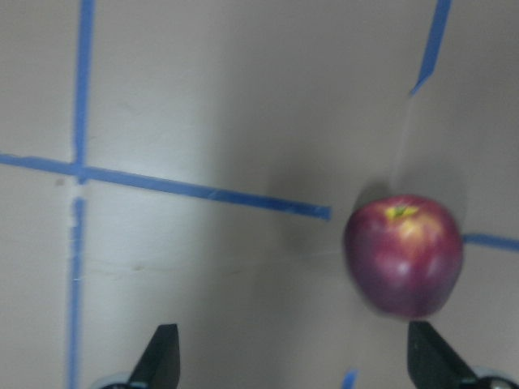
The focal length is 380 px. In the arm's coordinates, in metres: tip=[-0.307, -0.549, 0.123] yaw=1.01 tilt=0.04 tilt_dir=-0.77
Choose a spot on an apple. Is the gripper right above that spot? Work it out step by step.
Apple: at (402, 239)
Going straight down, the gripper lands at: (279, 241)
Error right in the image ≈ 0.074 m
Error up in the image ≈ 0.018 m
Image right, in the arm's axes = (cos(yaw), sin(yaw)) = (cos(1.01), sin(1.01)) = (0.532, 0.847)
Image up, in the arm's axes = (-sin(yaw), cos(yaw)) = (-0.847, 0.532)
Move = error right · image right + error up · image up = 0.074 · (0.532, 0.847) + 0.018 · (-0.847, 0.532) = (0.024, 0.072) m
Target = tip + move = (-0.307, -0.549) + (0.024, 0.072) = (-0.283, -0.477) m
Length of the move = √(0.024² + 0.072²) = 0.076 m
Lined up (within 0.02 m)? 0.076 ≥ 0.02, so no
